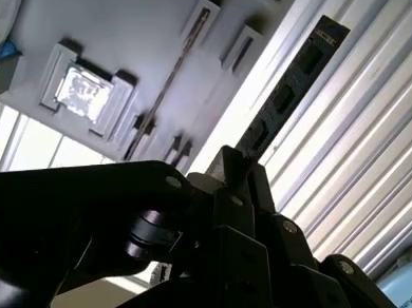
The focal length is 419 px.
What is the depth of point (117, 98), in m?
0.328
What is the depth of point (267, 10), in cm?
30.4
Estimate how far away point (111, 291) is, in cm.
44.8
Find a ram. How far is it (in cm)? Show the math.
Position in the image: (293, 85)
Edges: (248, 155), (336, 23)
Apparent span = √((336 - 248)² + (155 - 23)²) = 159 px
Actual span ≈ 5.3 cm
Depth = focal length · actual span / apparent span = 419 · 5.3 / 159 = 14.0 cm
